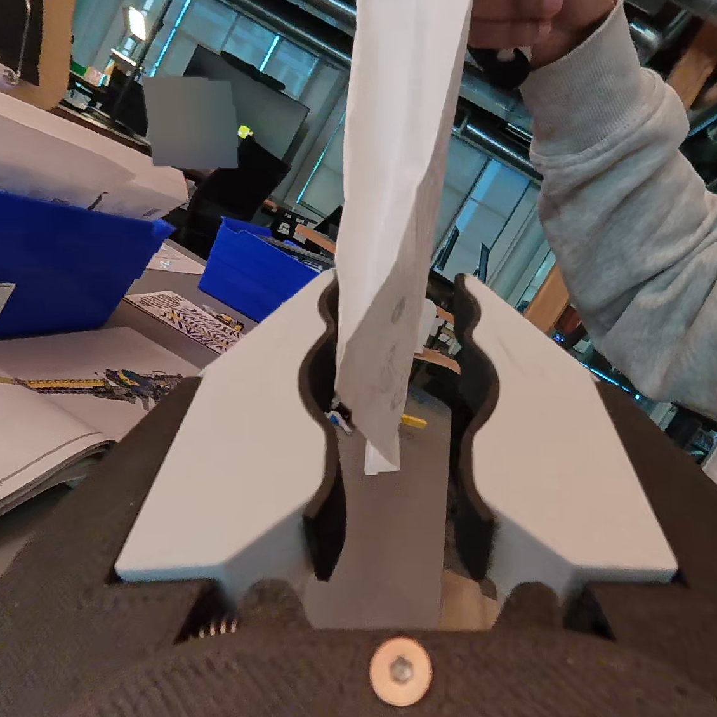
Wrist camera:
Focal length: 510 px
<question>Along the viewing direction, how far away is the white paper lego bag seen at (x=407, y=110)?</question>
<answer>About 10.6 cm</answer>
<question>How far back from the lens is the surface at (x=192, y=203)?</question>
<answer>About 256.8 cm</answer>
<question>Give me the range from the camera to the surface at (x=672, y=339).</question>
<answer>About 40.0 cm</answer>
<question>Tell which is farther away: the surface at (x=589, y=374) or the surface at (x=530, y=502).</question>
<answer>The surface at (x=589, y=374)</answer>
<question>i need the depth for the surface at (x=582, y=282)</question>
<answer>About 41.5 cm</answer>
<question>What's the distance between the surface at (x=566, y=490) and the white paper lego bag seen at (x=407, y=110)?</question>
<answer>About 8.2 cm</answer>
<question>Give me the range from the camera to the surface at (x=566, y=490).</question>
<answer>About 7.2 cm</answer>
